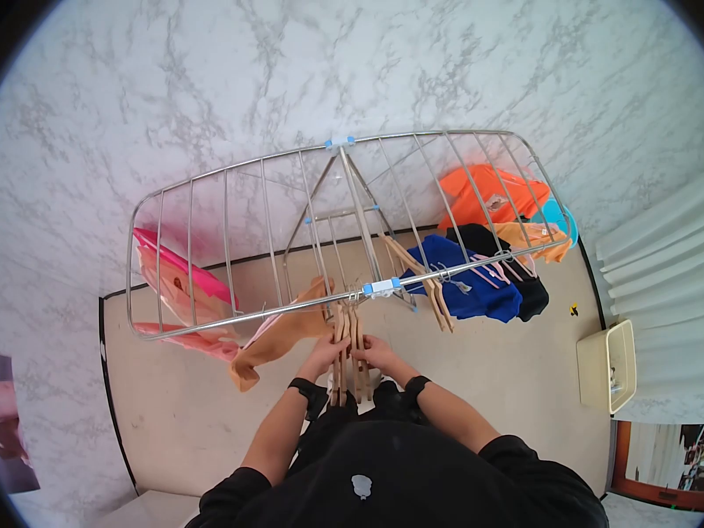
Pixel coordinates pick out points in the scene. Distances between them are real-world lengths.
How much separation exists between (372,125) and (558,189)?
155.7cm

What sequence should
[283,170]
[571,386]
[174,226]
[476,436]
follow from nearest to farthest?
1. [476,436]
2. [283,170]
3. [174,226]
4. [571,386]

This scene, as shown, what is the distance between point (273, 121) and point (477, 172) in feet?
2.58

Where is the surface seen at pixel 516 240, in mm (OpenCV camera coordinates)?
(616, -98, 887)

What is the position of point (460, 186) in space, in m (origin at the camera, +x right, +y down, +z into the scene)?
(0.464, -0.340, 1.070)

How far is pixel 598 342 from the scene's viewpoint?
119.8cm

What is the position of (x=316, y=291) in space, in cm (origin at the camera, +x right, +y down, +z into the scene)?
(-10.4, 8.0, 78.5)

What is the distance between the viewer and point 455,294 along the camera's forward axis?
1.08 metres

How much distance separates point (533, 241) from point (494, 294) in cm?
31.1

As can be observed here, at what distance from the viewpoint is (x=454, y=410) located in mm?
387

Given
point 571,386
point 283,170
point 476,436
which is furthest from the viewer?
point 571,386

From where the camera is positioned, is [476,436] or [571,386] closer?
[476,436]

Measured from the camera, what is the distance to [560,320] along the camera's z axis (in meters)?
1.59

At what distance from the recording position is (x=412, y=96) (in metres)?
0.66

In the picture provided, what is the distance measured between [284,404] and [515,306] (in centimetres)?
80.8

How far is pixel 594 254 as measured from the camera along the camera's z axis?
153.0 centimetres

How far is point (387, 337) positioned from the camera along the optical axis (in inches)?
56.44

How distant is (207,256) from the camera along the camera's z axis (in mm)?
1279

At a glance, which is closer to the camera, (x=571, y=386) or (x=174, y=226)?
(x=174, y=226)

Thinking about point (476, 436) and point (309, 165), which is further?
point (309, 165)

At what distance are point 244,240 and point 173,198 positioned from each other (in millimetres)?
489

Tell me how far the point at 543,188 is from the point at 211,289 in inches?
55.24

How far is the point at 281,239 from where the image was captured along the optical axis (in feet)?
4.60
